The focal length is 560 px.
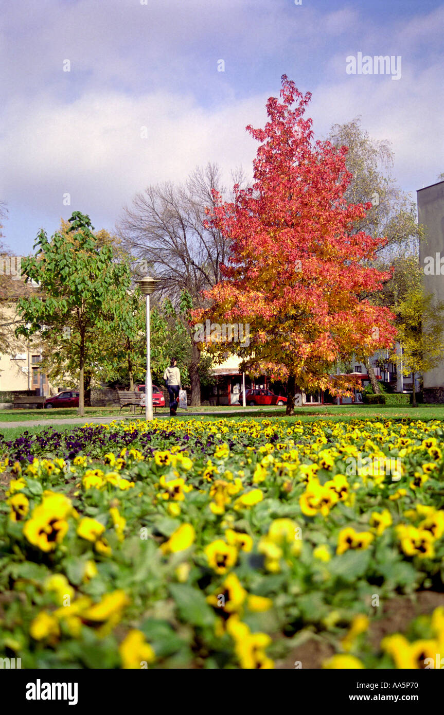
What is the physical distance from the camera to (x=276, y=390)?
142 ft

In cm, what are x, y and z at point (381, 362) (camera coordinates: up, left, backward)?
(-34, -998, -3519)

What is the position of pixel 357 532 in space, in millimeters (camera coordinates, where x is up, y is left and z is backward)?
(-679, -528, -2186)

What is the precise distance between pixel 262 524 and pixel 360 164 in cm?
2910

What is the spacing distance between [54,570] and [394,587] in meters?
1.24

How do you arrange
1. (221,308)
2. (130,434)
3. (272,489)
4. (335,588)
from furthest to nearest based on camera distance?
(221,308) → (130,434) → (272,489) → (335,588)

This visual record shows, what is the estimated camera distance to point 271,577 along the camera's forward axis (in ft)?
5.37

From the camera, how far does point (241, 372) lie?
16672 millimetres

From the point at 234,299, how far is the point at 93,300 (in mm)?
7472

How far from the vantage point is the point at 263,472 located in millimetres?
3057

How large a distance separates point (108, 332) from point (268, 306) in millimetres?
10111

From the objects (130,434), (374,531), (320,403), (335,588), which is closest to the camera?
(335,588)

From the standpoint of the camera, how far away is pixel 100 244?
3503cm

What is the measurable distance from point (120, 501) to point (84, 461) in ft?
5.21

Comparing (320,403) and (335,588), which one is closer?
(335,588)

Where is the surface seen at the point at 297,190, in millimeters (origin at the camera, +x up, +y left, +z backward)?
(4491, -2035, -15133)

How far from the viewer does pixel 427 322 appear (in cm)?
2717

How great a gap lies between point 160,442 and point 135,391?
17.3 m

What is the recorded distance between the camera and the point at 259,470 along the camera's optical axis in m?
3.19

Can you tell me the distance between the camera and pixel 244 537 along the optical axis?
1.98m

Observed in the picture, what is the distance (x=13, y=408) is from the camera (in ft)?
129

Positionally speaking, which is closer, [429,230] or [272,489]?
[272,489]

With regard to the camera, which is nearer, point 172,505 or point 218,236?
point 172,505
